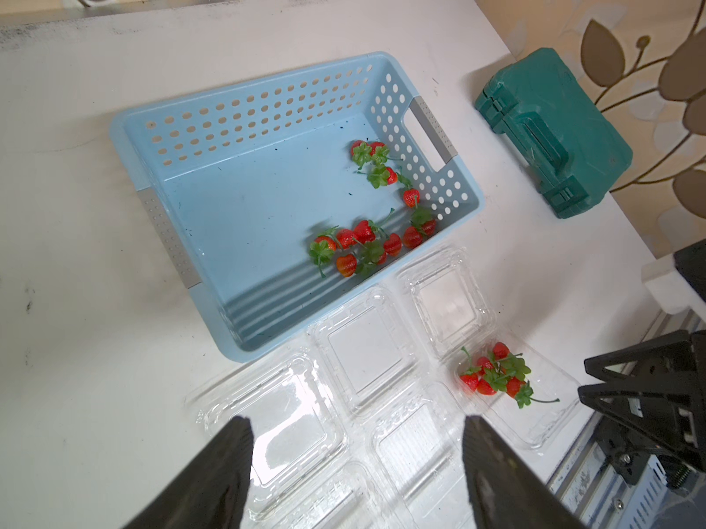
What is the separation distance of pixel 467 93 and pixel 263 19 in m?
0.33

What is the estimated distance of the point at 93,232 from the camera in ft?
0.92

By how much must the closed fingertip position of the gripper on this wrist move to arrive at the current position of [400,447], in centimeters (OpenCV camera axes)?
(4.7, 12.6, 20.8)

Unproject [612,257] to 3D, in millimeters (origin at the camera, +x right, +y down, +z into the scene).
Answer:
(432, -11, 483)

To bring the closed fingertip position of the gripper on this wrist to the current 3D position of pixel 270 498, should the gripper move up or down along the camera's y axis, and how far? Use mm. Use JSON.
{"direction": "down", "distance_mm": 142}

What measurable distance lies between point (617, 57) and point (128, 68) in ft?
2.43

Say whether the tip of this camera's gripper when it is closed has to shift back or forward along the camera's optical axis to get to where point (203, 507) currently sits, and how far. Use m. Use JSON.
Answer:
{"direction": "back", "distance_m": 0.027}

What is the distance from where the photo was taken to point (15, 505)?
8.60 inches

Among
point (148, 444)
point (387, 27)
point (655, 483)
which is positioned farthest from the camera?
point (387, 27)

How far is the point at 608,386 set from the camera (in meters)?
0.25

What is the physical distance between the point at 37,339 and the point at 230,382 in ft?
0.51

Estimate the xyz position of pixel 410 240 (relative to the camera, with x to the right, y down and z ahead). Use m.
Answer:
(0.070, -0.027, 0.359)

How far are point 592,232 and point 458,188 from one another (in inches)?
12.65

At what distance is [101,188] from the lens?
0.959 feet

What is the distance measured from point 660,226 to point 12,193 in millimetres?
923

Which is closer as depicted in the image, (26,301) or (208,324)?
(208,324)

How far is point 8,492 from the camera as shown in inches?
8.63

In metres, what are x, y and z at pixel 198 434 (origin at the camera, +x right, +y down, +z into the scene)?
(-0.134, 0.138, 0.260)

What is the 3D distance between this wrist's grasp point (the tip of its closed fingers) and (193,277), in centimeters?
17.3

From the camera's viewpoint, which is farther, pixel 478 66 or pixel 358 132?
pixel 478 66

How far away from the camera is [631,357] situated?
0.26 m

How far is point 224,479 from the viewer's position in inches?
3.06

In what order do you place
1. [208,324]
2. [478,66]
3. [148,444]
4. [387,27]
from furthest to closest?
[478,66]
[387,27]
[148,444]
[208,324]

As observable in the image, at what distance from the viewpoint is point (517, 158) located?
48.3 cm

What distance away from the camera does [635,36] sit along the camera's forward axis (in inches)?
18.64

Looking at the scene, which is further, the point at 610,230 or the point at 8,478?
the point at 610,230

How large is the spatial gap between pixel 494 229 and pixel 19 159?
1.761 ft
